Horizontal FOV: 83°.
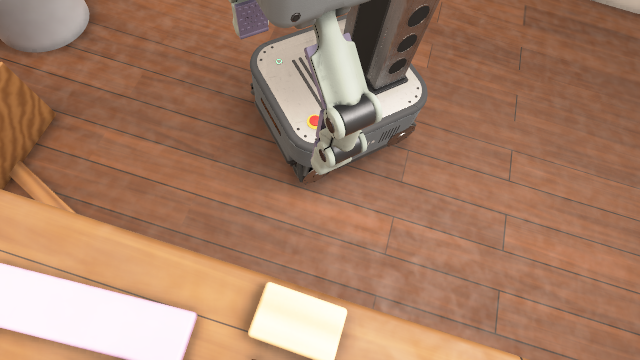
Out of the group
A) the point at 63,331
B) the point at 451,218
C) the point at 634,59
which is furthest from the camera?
the point at 634,59

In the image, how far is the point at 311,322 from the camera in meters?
0.326

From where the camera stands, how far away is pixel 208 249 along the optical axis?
1100 millimetres

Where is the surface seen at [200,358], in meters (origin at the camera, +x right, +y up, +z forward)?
(-0.107, -0.160, 0.326)

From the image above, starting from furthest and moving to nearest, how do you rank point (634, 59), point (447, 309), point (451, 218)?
point (634, 59) > point (451, 218) > point (447, 309)

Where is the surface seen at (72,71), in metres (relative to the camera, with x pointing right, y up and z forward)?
(-0.885, 0.388, 1.299)

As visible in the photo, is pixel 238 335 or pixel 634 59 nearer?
pixel 238 335

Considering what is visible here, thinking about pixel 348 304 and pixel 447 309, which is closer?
pixel 348 304

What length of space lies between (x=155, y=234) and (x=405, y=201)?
2.627 feet

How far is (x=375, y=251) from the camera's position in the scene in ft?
3.752

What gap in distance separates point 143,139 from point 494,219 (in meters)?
1.211

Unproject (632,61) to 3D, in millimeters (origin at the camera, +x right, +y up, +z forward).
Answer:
(1349, 511, 1567)

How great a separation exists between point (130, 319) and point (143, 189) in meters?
0.924

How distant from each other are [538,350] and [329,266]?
662 millimetres

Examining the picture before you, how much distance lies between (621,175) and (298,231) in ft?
3.955

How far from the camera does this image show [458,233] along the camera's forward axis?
1.191 metres

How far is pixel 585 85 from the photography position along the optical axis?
1490 mm

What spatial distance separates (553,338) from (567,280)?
0.194 metres

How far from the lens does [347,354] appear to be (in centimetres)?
33.8

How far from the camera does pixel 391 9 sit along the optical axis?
2.751ft

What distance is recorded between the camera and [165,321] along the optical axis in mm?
325

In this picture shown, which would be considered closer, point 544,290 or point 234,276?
point 234,276

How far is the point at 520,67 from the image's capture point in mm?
1497
